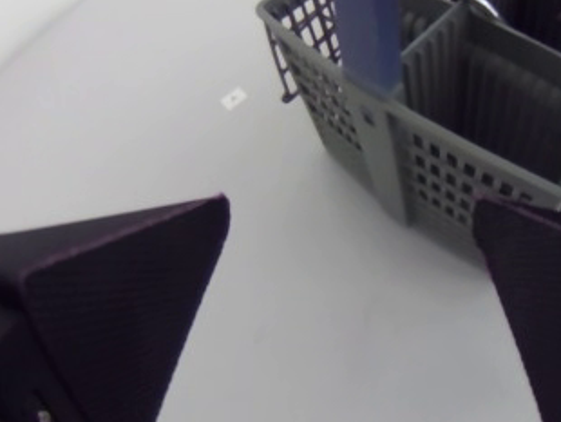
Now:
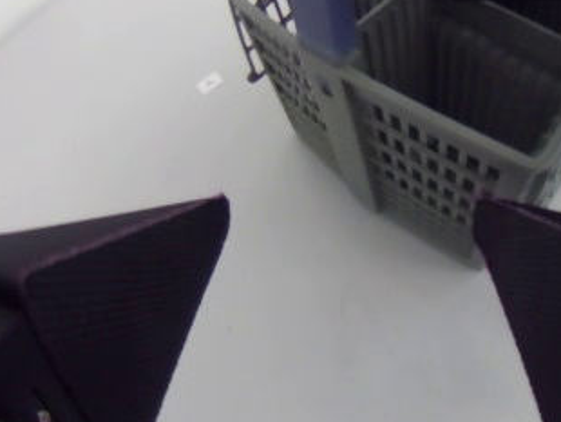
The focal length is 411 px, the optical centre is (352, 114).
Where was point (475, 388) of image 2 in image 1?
[492, 394]
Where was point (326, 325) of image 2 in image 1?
[351, 334]
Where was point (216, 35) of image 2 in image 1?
[243, 53]
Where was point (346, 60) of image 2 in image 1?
[391, 94]
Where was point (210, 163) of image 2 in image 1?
[234, 175]
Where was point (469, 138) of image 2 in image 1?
[505, 169]
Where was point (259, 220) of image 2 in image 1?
[286, 233]
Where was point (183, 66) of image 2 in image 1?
[208, 79]
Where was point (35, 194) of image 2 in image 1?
[59, 204]
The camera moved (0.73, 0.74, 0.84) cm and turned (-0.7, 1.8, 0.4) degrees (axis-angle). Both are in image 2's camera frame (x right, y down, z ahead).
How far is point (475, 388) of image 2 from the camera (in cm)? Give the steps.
Same point in image 1: (492, 394)
Lens distortion: too large to triangulate
Depth by eye: about 15.5 cm
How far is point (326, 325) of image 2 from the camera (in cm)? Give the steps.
Same point in image 1: (351, 334)
Lens distortion: too large to triangulate
Depth by eye: about 18.5 cm
